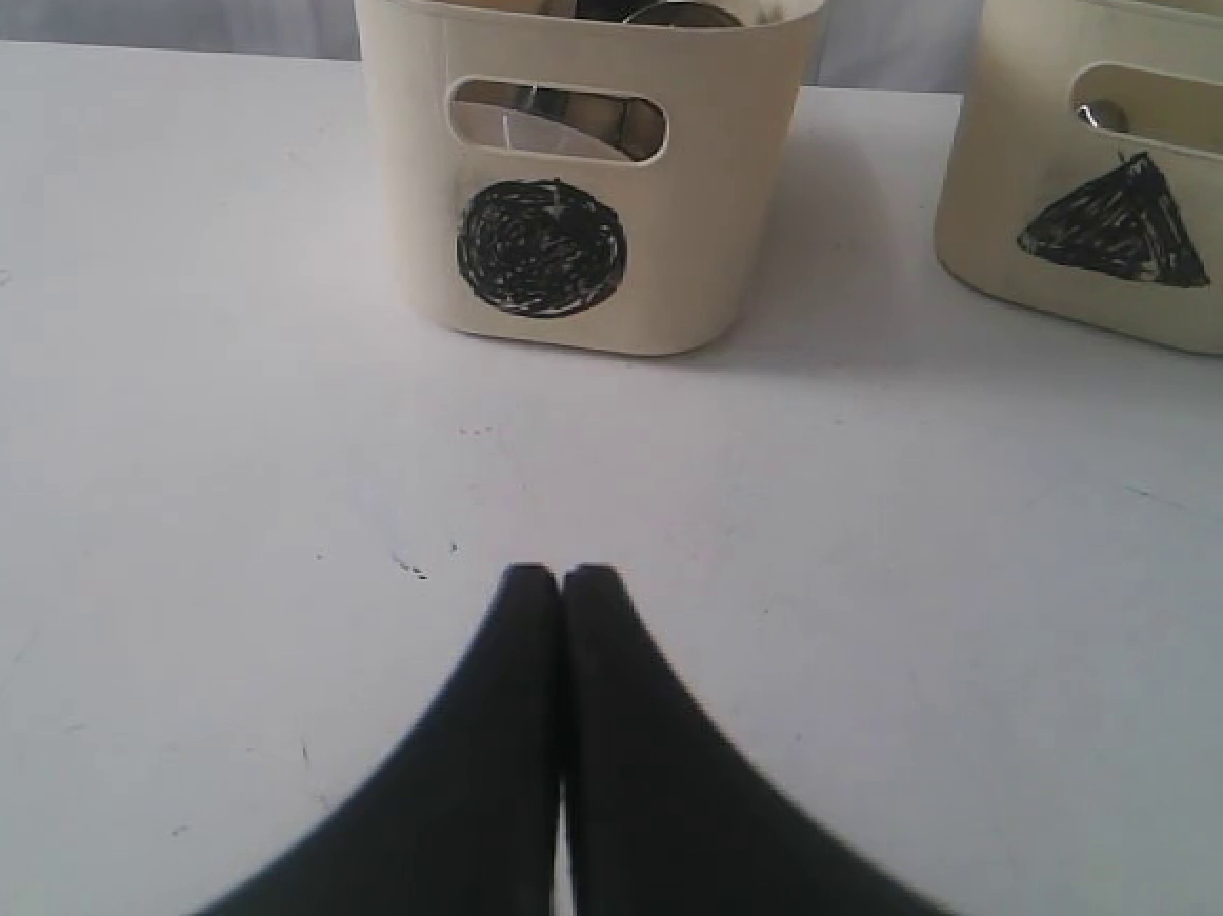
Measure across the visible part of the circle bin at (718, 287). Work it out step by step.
Real size ≈ 15.5 cm
Edge pixels: (375, 131), (788, 131)
Size in the image = 788 − 375 = 413 px
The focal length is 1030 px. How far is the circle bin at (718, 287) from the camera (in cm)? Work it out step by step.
Distance = focal length × real size ÷ size in the image = 1030 × 15.5 ÷ 413 = 38.7 cm
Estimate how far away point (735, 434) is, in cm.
39.8
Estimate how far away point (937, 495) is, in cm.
37.4
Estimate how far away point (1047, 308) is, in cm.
46.6
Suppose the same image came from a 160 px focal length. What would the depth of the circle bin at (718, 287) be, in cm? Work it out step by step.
Distance = focal length × real size ÷ size in the image = 160 × 15.5 ÷ 413 = 6.0 cm
